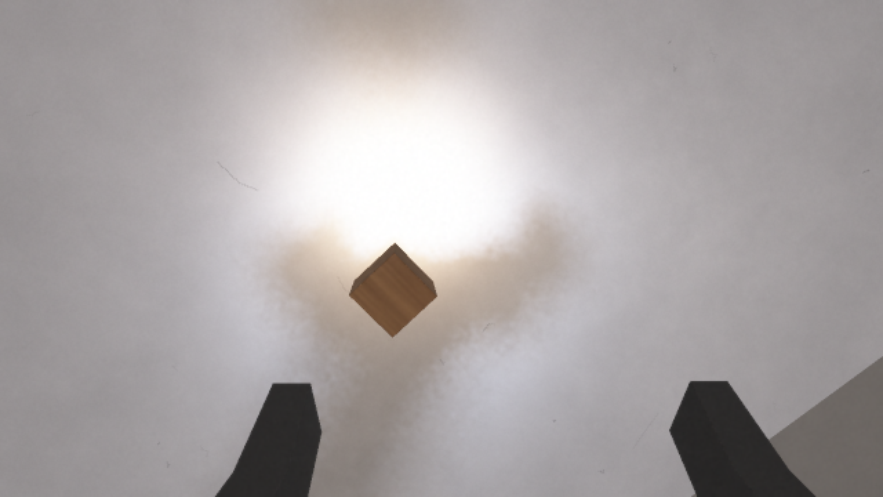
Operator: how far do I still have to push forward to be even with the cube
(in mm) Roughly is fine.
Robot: Approx. 105 mm
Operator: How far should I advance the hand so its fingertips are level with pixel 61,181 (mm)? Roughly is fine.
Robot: Approx. 142 mm
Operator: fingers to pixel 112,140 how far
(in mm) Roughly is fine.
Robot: Approx. 229 mm
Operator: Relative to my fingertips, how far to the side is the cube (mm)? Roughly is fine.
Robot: Left 35 mm
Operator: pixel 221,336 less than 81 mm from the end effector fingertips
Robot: No
